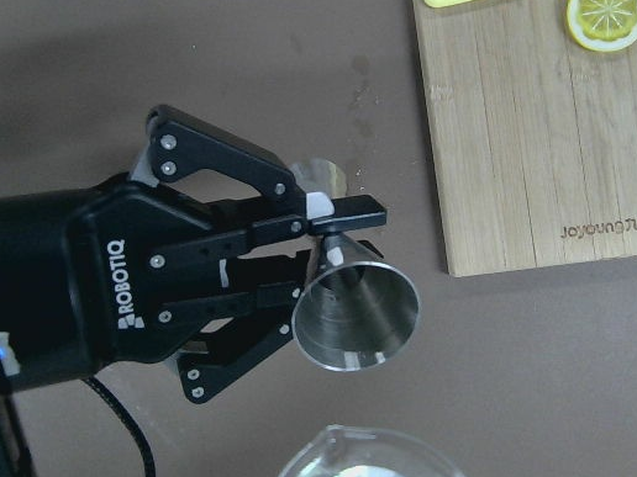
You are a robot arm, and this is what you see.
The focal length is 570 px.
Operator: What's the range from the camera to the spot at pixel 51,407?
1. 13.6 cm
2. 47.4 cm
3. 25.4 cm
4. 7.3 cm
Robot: 2. 47.4 cm
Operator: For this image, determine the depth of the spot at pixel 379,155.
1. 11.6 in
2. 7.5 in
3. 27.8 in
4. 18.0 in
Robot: 4. 18.0 in
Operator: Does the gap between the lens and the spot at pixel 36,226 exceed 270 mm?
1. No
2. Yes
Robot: 1. No
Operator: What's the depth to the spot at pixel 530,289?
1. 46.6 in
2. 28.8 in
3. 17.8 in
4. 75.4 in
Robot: 3. 17.8 in
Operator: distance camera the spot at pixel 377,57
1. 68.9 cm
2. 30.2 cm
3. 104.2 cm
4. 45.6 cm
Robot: 4. 45.6 cm
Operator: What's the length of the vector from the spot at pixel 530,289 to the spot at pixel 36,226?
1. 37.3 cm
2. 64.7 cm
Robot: 1. 37.3 cm
